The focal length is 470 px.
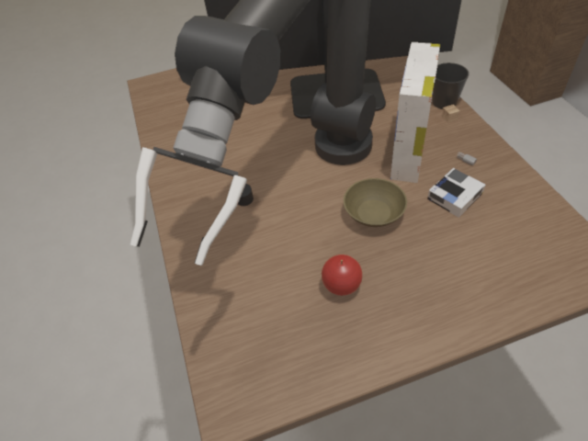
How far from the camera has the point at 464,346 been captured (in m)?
0.725

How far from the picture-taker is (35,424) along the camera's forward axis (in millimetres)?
1400

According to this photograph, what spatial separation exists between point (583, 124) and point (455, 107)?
134.2cm

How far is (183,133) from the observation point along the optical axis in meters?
0.596

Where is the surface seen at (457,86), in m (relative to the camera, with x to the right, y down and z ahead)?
(0.357, -0.292, 1.038)

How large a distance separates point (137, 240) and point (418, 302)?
0.456m

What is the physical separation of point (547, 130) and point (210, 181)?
5.459 feet

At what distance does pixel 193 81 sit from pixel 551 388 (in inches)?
51.72

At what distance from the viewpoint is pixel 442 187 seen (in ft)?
2.963

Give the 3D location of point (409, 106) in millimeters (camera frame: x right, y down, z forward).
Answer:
(200, -198, 822)

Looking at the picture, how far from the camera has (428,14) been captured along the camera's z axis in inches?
40.29

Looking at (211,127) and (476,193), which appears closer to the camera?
(211,127)

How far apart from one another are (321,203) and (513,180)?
382 mm

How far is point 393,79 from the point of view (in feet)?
3.901

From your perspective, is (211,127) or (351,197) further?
(351,197)

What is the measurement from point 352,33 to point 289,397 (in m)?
0.606

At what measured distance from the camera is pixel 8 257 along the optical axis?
71.81 inches

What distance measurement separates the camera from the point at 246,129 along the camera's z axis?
1109mm

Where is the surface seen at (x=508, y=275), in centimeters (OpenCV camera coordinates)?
(36.2, 9.2, 80.0)

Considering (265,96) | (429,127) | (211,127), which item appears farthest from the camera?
(429,127)

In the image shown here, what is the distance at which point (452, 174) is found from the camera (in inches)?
36.39

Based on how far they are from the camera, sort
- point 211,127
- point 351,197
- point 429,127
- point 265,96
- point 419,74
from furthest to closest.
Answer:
point 429,127 > point 351,197 > point 419,74 > point 265,96 > point 211,127
